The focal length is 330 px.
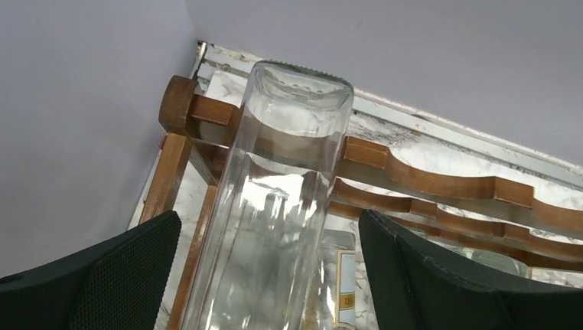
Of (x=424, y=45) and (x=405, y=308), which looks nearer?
(x=405, y=308)

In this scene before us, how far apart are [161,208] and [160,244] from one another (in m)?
0.075

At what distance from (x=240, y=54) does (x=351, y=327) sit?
39.9 cm

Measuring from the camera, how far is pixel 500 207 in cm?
21.3

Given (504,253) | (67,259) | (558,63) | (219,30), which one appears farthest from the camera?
(219,30)

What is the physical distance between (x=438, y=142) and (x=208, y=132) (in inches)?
16.00

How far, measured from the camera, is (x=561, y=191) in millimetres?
505

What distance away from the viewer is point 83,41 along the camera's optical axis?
0.830ft

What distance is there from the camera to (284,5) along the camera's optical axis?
0.386 meters

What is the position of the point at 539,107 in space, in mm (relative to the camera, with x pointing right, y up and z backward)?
(314, 73, -425)

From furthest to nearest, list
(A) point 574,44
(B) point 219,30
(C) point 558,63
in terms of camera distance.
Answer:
(B) point 219,30 → (C) point 558,63 → (A) point 574,44

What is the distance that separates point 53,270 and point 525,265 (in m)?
0.465

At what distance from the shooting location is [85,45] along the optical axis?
257mm

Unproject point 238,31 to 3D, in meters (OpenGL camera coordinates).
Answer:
(-0.073, 0.182, -0.455)

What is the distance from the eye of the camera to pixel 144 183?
44.2 centimetres

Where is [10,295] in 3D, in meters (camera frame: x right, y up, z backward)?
(-0.047, -0.022, -0.054)

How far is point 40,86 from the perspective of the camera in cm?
22.2

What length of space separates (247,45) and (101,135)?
0.252 m

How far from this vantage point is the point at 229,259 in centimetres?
15.7

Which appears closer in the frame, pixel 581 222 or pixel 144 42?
pixel 581 222

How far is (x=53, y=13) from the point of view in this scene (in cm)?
21.6

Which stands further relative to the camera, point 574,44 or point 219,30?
point 219,30

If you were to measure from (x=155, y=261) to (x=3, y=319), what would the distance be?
6.6 centimetres
